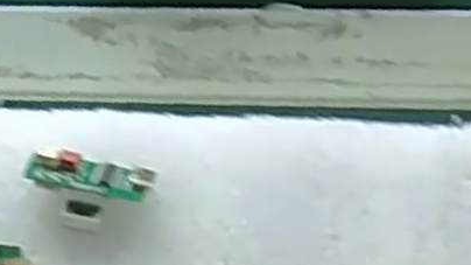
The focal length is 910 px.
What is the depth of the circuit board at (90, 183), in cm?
28.6
